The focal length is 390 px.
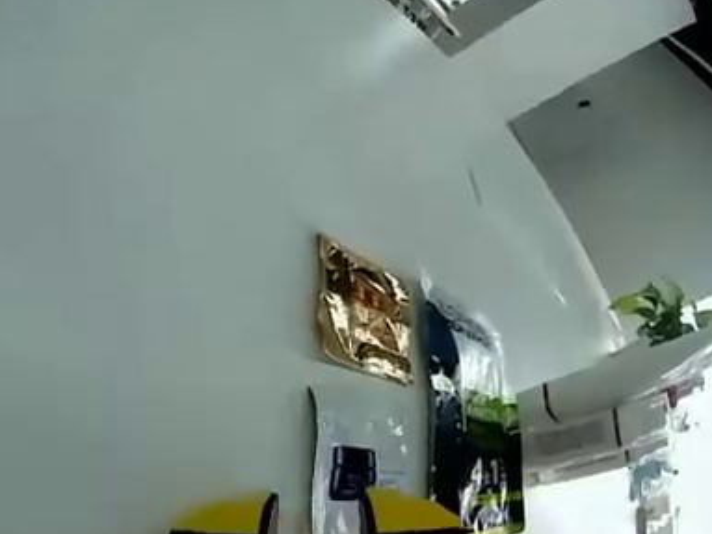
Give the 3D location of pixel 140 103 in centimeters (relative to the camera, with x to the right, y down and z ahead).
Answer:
(-9.0, -7.4, 14.1)

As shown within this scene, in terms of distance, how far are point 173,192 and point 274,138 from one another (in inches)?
2.96

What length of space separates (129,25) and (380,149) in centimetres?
18.8

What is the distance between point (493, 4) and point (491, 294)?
8.861 feet

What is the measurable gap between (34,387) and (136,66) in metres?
0.149

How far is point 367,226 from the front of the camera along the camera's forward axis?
0.724ft

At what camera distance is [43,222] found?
94 mm

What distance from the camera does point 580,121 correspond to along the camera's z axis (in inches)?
108.28

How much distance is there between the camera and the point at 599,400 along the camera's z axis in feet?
0.683

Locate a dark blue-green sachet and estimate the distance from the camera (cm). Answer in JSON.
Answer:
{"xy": [471, 423], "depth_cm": 20.9}

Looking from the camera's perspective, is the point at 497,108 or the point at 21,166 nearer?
the point at 21,166

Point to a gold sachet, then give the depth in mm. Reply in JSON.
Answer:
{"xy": [367, 309], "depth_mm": 185}

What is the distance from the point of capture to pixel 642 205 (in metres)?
2.207

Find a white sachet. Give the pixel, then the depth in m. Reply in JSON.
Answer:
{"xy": [354, 466], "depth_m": 0.141}

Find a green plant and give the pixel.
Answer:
(664, 311)

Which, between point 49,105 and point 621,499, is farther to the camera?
point 621,499

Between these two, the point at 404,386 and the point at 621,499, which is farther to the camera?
the point at 621,499

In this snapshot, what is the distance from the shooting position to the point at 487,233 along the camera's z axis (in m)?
0.379

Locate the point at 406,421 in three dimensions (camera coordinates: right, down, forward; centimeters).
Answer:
(2.5, 7.2, 17.5)

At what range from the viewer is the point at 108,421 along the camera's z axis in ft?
0.283

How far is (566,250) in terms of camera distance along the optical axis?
802 mm
